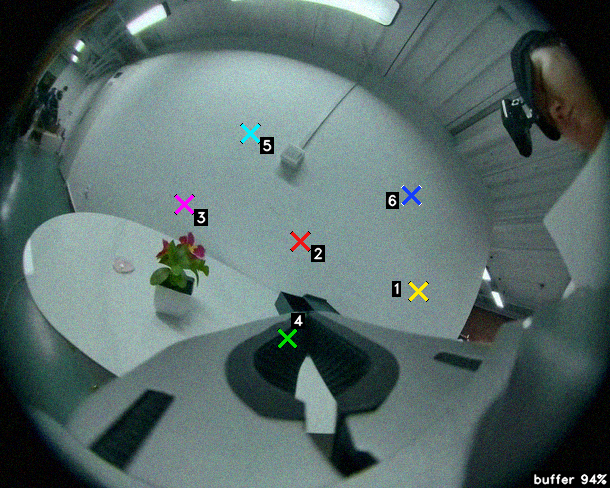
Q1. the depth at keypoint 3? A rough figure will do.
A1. Roughly 576 millimetres

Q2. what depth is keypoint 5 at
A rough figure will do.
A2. Roughly 608 millimetres

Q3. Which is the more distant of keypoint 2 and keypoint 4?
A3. Keypoint 2

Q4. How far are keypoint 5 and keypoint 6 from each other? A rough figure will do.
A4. Roughly 950 millimetres

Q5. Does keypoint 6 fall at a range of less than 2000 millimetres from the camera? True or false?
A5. True

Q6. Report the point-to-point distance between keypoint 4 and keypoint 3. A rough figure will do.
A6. Roughly 810 millimetres

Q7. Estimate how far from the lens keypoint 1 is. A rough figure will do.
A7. Roughly 730 millimetres

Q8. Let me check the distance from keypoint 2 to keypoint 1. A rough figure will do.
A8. Roughly 788 millimetres

